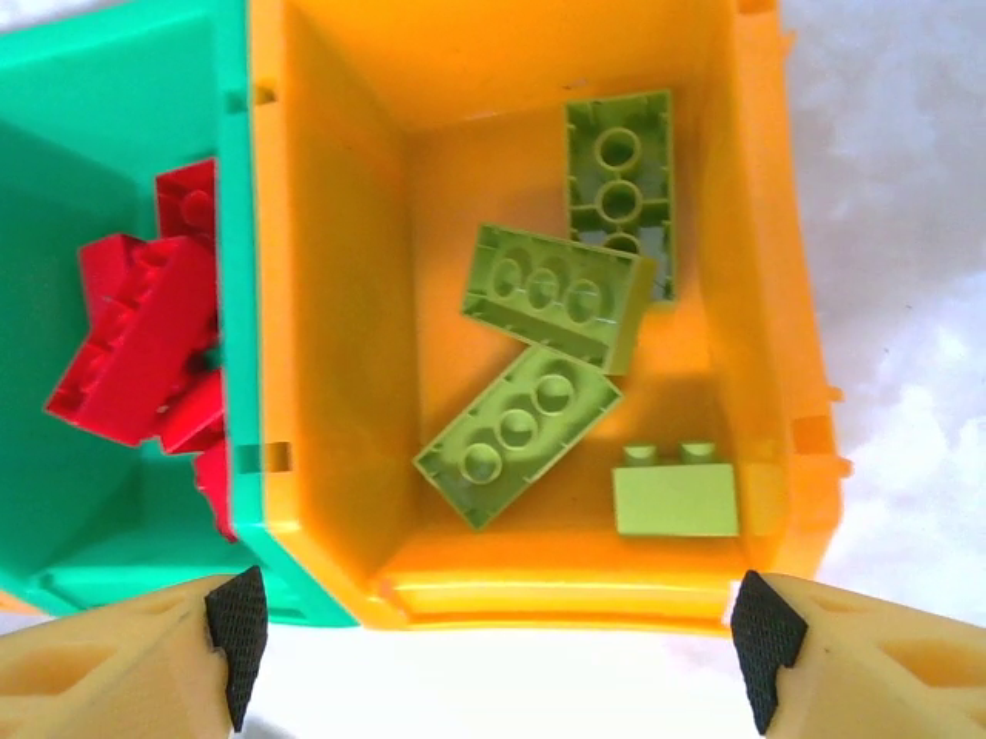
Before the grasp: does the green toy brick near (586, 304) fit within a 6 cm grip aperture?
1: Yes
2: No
1

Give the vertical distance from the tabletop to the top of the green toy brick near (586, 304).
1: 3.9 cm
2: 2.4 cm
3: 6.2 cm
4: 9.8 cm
1

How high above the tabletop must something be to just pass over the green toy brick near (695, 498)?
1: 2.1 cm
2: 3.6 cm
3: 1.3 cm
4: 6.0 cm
2

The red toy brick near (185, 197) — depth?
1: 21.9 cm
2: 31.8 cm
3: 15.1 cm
1

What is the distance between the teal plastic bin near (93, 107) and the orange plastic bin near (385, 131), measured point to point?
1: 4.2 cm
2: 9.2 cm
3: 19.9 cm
2

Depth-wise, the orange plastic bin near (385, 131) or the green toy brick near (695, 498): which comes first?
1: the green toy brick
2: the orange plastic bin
1

